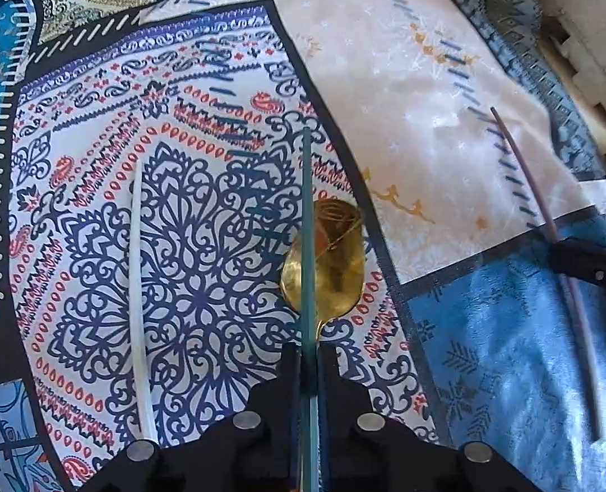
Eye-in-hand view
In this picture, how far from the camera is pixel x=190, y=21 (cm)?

Approx. 17.0 cm

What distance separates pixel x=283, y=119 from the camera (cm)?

Approx. 15.8 cm

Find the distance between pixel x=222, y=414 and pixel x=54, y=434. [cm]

Approx. 8.0 cm

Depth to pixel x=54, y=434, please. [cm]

Approx. 10.4 cm

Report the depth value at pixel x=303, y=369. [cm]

Approx. 11.1 cm

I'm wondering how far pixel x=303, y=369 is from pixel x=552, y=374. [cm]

Approx. 14.7 cm

